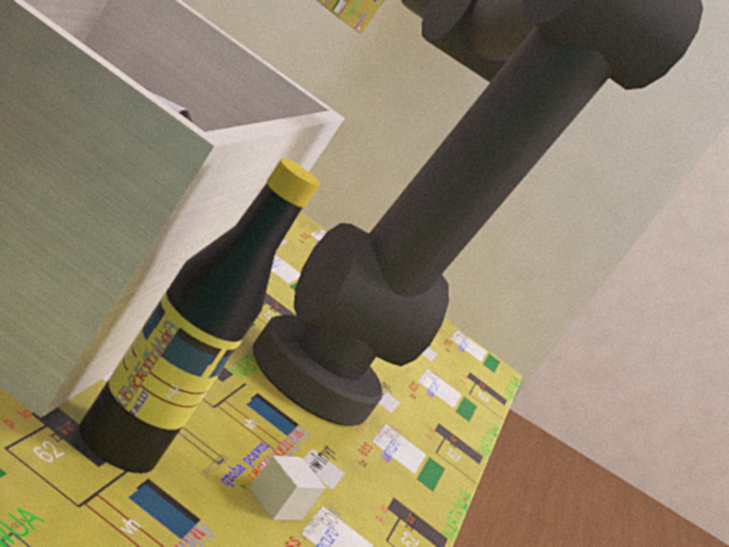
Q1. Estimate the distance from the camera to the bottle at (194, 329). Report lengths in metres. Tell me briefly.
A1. 0.734 m or so.

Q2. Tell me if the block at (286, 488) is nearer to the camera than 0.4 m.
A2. no

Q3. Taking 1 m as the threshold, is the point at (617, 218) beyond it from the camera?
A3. yes

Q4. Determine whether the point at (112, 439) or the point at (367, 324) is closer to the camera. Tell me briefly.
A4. Looks like the point at (112, 439).

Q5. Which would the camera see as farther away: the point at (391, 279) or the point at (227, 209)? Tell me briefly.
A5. It would be the point at (391, 279).

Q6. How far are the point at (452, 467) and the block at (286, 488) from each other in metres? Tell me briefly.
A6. approx 0.334 m

